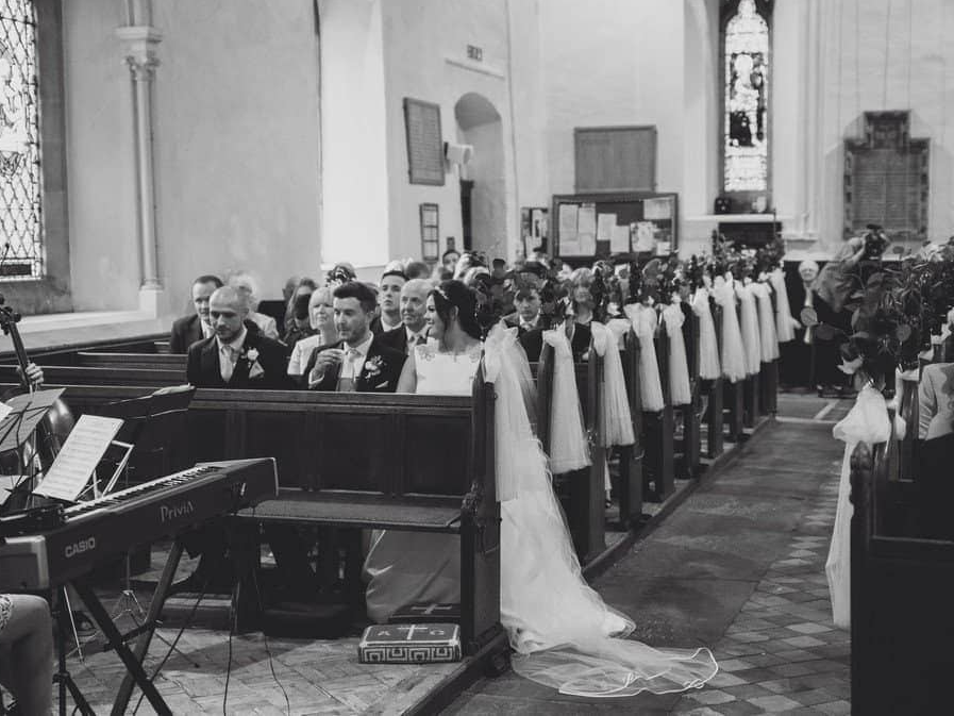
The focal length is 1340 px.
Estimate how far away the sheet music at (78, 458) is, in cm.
324.0
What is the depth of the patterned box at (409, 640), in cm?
490.2
